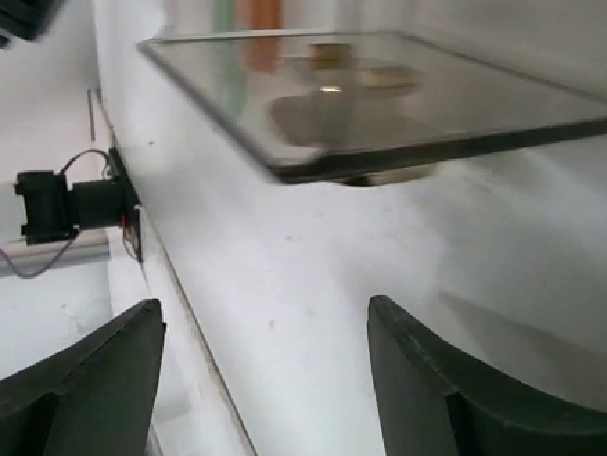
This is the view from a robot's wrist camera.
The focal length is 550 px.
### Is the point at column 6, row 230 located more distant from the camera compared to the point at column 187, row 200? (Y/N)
Y.

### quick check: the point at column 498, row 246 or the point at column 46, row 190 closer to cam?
The point at column 498, row 246.

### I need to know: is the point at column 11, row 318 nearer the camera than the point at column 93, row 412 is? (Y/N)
N.

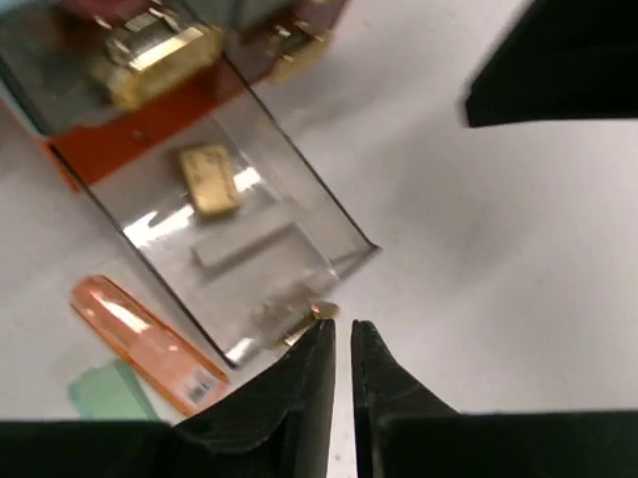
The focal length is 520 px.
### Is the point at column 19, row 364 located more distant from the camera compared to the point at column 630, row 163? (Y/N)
N.

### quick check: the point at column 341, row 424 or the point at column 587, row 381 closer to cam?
The point at column 341, row 424.

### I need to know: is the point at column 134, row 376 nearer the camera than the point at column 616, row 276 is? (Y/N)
Y.

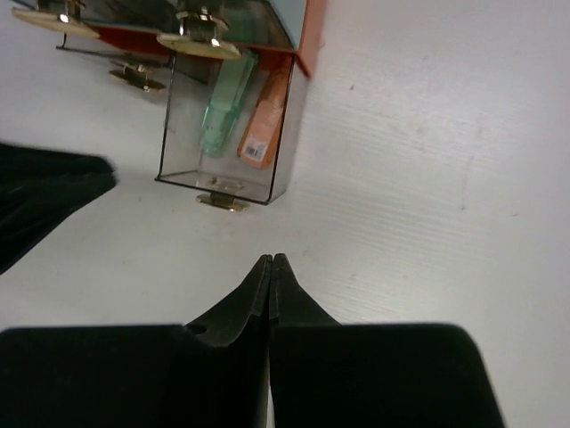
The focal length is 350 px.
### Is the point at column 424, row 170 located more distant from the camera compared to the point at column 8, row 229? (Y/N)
Y.

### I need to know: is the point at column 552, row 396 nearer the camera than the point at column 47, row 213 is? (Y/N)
N.

